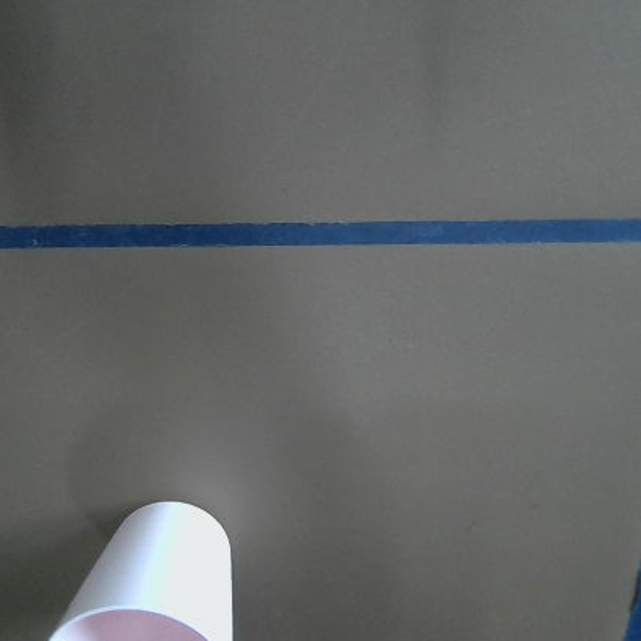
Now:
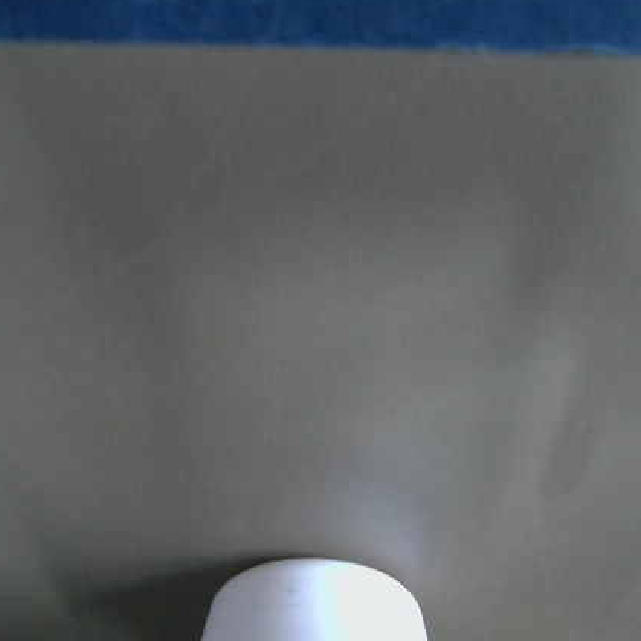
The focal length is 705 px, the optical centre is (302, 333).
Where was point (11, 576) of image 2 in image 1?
[6, 533]
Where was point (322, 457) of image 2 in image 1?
[162, 428]
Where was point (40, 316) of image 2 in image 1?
[40, 354]
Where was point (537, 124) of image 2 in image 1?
[209, 269]
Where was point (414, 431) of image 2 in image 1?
[200, 409]
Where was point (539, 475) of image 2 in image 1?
[263, 435]
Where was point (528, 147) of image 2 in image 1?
[209, 276]
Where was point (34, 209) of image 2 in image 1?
[43, 306]
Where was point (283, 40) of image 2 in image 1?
[125, 245]
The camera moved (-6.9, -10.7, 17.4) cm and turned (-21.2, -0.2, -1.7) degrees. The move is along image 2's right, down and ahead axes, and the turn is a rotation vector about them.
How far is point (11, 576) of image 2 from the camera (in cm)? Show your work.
Match in image 1: (6, 533)
Lens distortion: small
Without the rotation = (6, 533) rotated by (21.2, 0.2, 1.7) degrees = (16, 258)
Disparity in y = 258 - 576 = -318 px
Pixels from centre = 258 - 333 = -75 px
Depth = (focal length * move down - pixels from centre * move ahead) / disparity = (705 * (-10.7) - (-75) * 17.4) / (-318) = (-7543.5 - (-1305)) / (-318) = -6238.5 / (-318) = 19.6 cm
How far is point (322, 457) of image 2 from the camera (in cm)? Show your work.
Match in image 1: (162, 428)
Lens distortion: small
Without the rotation = (162, 428) rotated by (21.2, 0.2, 1.7) degrees = (163, 159)
Disparity in y = 159 - 457 = -298 px
Pixels from centre = 159 - 333 = -174 px
Depth = (focal length * move down - pixels from centre * move ahead) / disparity = (705 * (-10.7) - (-174) * 17.4) / (-298) = (-7543.5 - (-3027.6)) / (-298) = -4515.9 / (-298) = 15.2 cm
